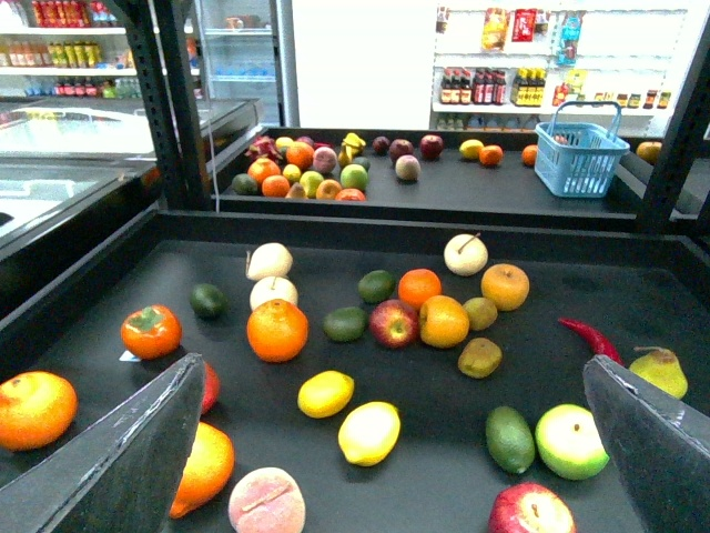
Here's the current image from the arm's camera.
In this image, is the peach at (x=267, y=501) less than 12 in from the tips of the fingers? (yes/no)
No
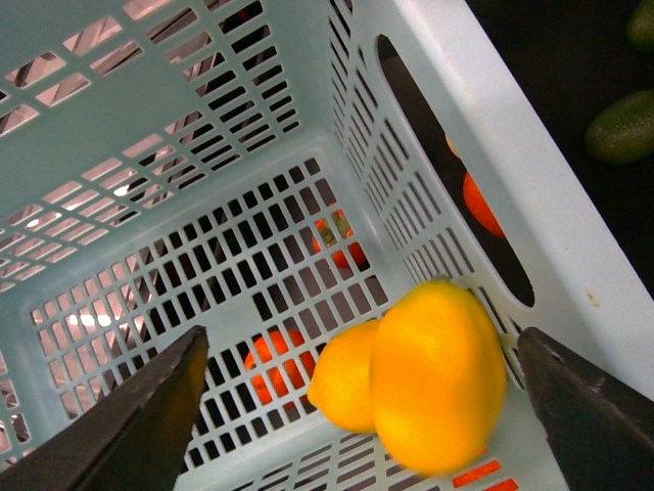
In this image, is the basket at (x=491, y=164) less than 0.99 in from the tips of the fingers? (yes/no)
No
